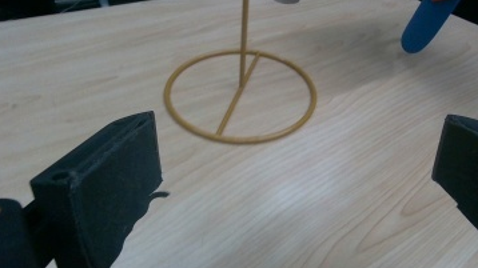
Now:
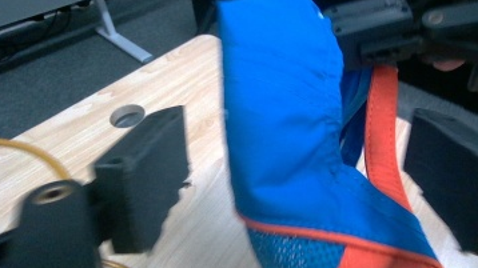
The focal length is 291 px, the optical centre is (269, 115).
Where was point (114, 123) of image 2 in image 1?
[275, 0]
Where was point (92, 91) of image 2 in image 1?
hidden
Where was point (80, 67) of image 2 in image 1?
hidden
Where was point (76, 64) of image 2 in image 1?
hidden
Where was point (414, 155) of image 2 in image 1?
on the gripper
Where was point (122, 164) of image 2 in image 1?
on the gripper
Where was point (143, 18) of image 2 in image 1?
out of view
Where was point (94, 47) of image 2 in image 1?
hidden
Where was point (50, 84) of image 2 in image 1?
hidden
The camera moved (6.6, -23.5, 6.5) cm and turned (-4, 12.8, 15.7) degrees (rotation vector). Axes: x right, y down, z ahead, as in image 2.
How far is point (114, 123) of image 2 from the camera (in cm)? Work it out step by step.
Match in image 1: (275, 0)
Lens distortion: small
Without the rotation = (275, 0) rotated by (4, -12.8, -15.7) degrees = (172, -16)
Parallax in y = -16 - 123 = -139 px
Pixels from centre = -16 - 115 = -131 px
Depth = (focal length * move down - pixels from centre * move ahead) / parallax = (291 * (-23.5) - (-131) * 6.5) / (-139) = (-6838.5 - (-851.5)) / (-139) = -5987 / (-139) = 43.1 cm
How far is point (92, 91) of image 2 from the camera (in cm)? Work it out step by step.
Match in image 1: hidden, so can't triangulate
Depth ~ 137.3 cm
